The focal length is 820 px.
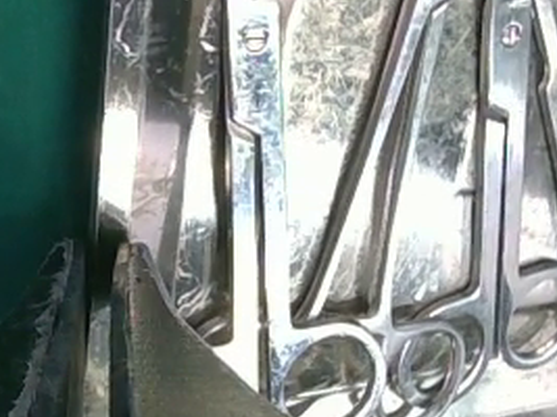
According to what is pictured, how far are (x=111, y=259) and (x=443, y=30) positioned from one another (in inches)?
3.38

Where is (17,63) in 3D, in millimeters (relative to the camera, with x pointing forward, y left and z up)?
(131, 44, 24)

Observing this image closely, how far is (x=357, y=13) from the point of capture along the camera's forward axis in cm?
16.2

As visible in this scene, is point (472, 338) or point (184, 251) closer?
point (184, 251)

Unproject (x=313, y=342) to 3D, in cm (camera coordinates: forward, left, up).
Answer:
(17.8, -0.7, -2.8)

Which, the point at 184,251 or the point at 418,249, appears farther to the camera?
the point at 418,249

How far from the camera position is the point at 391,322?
0.618 ft

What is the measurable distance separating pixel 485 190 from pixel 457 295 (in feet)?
0.08

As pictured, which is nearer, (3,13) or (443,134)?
(3,13)

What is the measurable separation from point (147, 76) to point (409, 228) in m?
0.07

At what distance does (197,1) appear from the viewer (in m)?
0.14

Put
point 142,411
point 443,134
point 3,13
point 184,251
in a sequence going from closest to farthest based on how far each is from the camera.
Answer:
1. point 142,411
2. point 3,13
3. point 184,251
4. point 443,134

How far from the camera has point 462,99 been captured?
18.3 centimetres

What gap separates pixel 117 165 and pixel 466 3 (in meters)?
0.08

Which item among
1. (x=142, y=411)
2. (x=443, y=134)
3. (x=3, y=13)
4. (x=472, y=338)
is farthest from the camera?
(x=472, y=338)

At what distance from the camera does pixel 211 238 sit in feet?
0.53

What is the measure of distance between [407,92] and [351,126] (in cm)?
1.4

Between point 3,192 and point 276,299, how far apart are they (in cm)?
6.0

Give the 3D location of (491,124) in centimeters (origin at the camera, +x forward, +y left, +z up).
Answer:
(18.6, -4.6, 1.9)

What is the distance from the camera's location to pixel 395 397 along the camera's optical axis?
0.651 ft

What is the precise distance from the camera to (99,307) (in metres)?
0.11

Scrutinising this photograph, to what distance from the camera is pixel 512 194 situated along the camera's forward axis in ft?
0.65

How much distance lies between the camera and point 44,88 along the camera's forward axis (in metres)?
0.14
